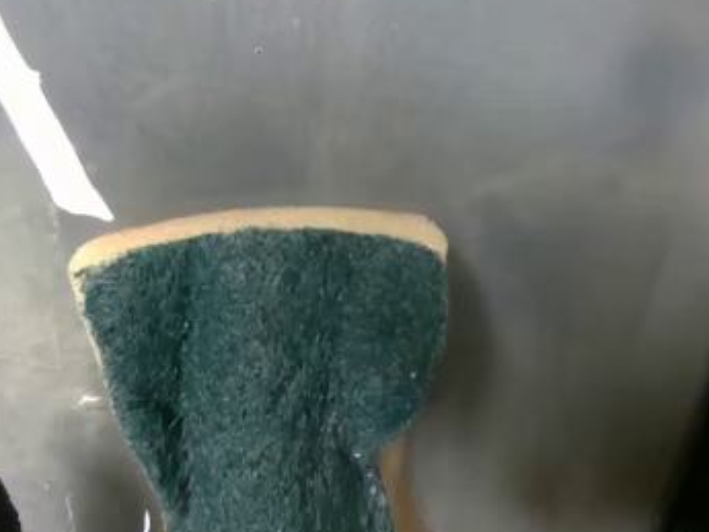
- the camera and the sponge at (268,418) less than 20 centimeters apart? Write 1 for yes and 0 for no.
- 1
- In this photo, does the spot at (656,282) lie less than 5.2 centimeters from the point the shot was taken from? Write 1 for yes and 0 for no.
- 0
- Depth estimate for the spot at (153,387), please. Reply in plain English.
- The camera is 8.9 centimeters from the spot at (153,387).
- Find the distance between the spot at (325,370) and the camera. Reply in plain English.
- It's 8.9 centimeters away.
- Measure how far the spot at (656,282) and the sponge at (268,418) are from each other. Reply in plain English.
- Looks like 7.5 centimeters.
- Tell me the distance from the viewpoint to the spot at (483,50). Reply in plain English.
- I'd estimate 11.6 centimeters.
